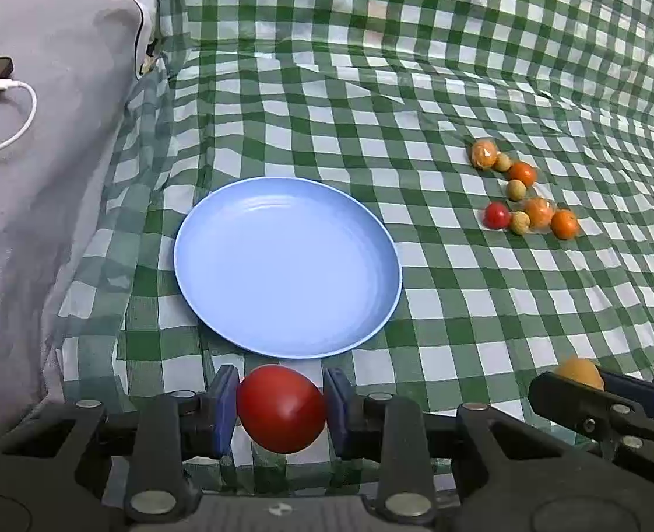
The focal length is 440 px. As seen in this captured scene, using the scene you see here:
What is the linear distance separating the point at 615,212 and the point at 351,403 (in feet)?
2.135

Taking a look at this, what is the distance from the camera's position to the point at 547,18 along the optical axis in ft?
2.142

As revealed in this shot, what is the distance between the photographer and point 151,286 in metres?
0.346

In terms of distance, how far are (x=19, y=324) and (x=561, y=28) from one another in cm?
94.5

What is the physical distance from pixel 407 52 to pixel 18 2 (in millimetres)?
612

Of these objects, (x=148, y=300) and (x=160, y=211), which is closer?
(x=148, y=300)

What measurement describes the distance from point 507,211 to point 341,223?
0.206 metres

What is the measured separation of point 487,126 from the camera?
0.619m

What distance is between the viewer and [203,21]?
0.585 meters

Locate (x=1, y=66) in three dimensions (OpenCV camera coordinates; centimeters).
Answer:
(-25.0, -15.9, 24.2)

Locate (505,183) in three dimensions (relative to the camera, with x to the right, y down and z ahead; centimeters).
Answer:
(24.2, -11.0, 54.4)

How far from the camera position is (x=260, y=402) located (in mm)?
131

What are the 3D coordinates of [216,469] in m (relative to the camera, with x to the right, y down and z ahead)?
(-0.077, 0.147, 0.282)

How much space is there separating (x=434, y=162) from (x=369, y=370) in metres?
0.311

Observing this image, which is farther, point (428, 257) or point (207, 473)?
point (428, 257)

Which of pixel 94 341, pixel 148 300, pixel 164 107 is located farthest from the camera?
pixel 164 107

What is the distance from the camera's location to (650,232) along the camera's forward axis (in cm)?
55.9

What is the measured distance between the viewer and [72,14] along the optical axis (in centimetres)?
35.0

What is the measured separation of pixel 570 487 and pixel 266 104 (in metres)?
0.546

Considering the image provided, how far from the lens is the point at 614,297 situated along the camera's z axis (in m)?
0.452

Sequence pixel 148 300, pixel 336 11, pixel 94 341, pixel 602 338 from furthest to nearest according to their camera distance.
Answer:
1. pixel 336 11
2. pixel 602 338
3. pixel 148 300
4. pixel 94 341

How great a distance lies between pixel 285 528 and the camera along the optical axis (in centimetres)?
5.4

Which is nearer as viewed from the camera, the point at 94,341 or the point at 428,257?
the point at 94,341
